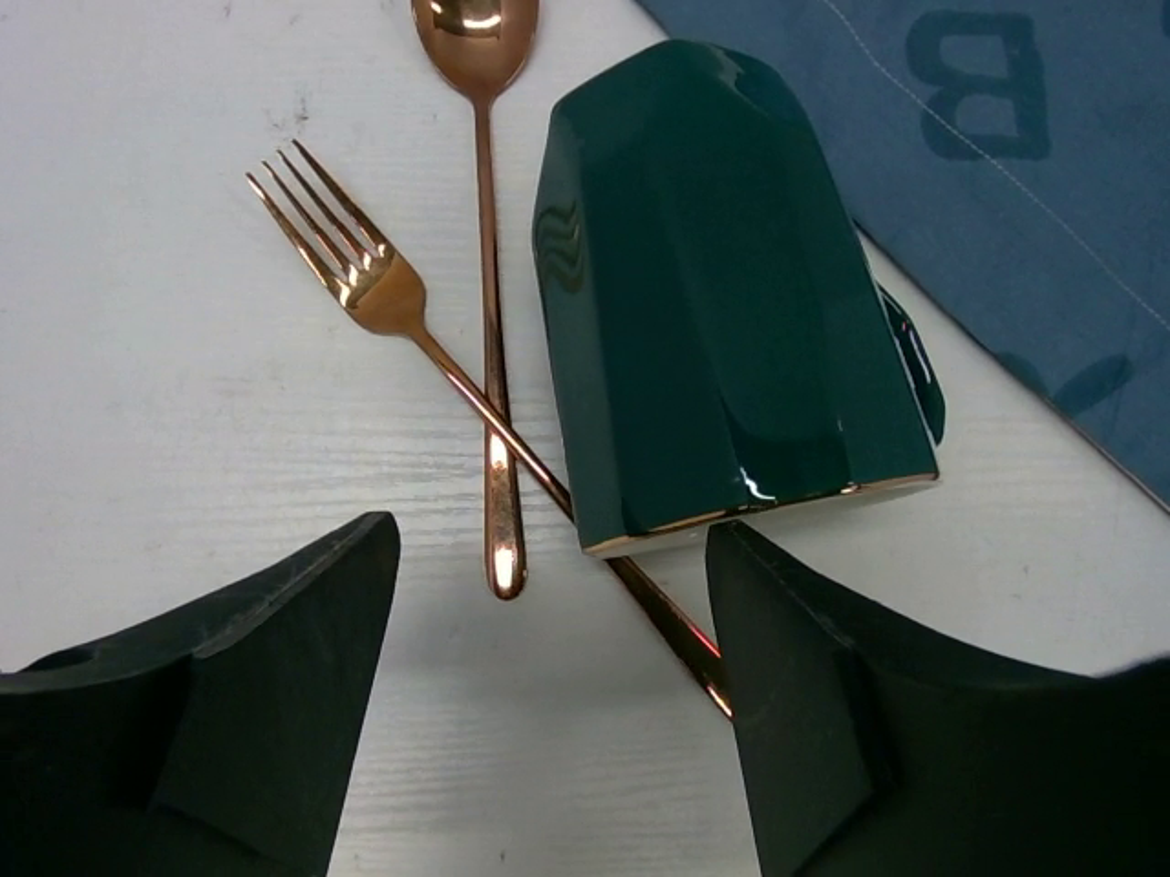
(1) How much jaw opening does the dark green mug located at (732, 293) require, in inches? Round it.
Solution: about 3 in
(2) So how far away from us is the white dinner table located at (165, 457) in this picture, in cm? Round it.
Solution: about 20 cm
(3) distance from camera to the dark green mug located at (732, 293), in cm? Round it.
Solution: about 14 cm
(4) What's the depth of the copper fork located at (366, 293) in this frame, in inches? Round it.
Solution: about 8 in
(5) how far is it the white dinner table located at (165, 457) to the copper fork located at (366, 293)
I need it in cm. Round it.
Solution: about 7 cm
